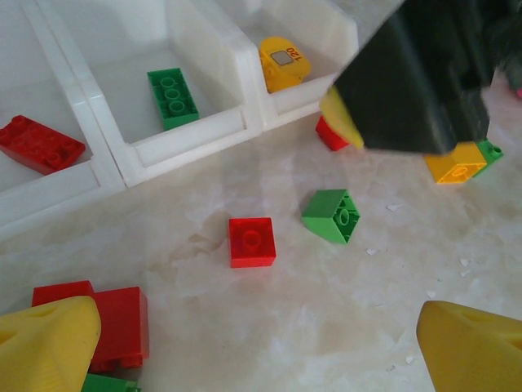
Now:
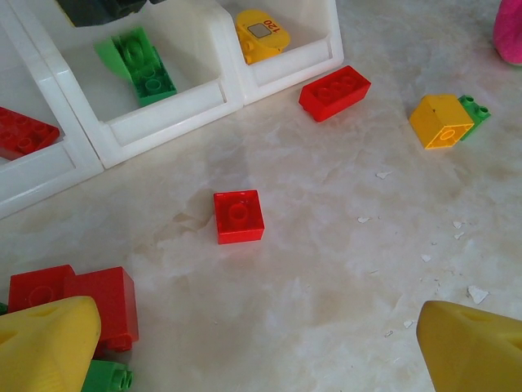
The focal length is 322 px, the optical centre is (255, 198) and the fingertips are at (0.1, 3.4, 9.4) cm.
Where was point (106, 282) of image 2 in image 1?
[123, 301]
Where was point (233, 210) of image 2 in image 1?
[247, 236]
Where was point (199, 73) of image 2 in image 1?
[222, 98]
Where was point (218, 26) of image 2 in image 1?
[243, 56]
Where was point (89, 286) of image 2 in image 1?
[107, 303]
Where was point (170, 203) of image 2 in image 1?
[186, 224]
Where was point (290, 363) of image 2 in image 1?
[293, 389]
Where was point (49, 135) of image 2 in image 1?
[76, 151]
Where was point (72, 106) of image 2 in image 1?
[101, 128]
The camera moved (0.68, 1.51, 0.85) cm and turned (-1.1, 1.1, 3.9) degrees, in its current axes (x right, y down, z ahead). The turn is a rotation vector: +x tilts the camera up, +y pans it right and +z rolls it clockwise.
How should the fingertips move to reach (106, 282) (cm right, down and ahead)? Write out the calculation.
Match in image 1: (123, 301)
Lens distortion: small
Without the rotation = (123, 301) rotated by (1.1, -1.1, -3.9) degrees = (124, 304)
Parallax in y = 304 - 282 = 22 px
Pixels from centre = 304 - 198 = 106 px
Depth = (focal length · move down - pixels from centre · move ahead) / parallax = (322 · 1.51 - 106 · 0.85) / 22 = (486.22 - 90.1) / 22 = 396.12 / 22 = 18.0 cm
Right of the camera = (x - centre x) · depth / focal length = (106 - 255) · 18.0 / 322 = -8.3 cm
Down from the camera = (y - centre y) · depth / focal length = (282 - 198) · 18.0 / 322 = 4.7 cm
Offset = (right, down, depth) - fingertips = (-8.3, 4.7, 18.0) - (0.1, 3.4, 9.4) = (-8.4, 1.3, 8.6) cm
Would the fingertips close on that exact spot? no
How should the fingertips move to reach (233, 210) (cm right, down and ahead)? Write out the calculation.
Match in image 1: (247, 236)
Lens distortion: small
Without the rotation = (247, 236) rotated by (1.1, -1.1, -3.9) degrees = (243, 230)
Parallax in y = 230 - 210 = 20 px
Pixels from centre = 230 - 198 = 32 px
Depth = (focal length · move down - pixels from centre · move ahead) / parallax = (322 · 1.51 - 32 · 0.85) / 20 = (486.22 - 27.2) / 20 = 459.02 / 20 = 23.0 cm
Right of the camera = (x - centre x) · depth / focal length = (233 - 255) · 23.0 / 322 = -1.6 cm
Down from the camera = (y - centre y) · depth / focal length = (210 - 198) · 23.0 / 322 = 0.9 cm
Offset = (right, down, depth) - fingertips = (-1.6, 0.9, 23.0) - (0.1, 3.4, 9.4) = (-1.7, -2.5, 13.6) cm
Would the fingertips close on that exact spot? no
